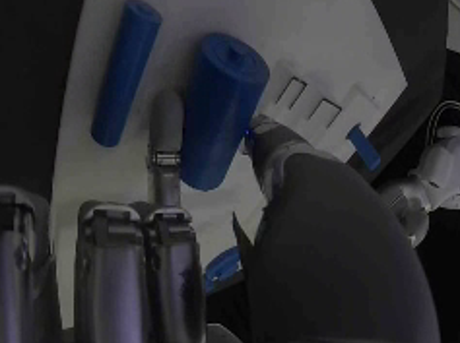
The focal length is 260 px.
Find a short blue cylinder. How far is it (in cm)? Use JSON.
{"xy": [216, 109], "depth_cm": 10.6}
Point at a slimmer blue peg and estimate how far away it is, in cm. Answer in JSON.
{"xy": [123, 72], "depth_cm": 8.7}
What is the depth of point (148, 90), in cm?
11.7
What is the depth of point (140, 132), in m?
0.13
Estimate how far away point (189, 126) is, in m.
0.12
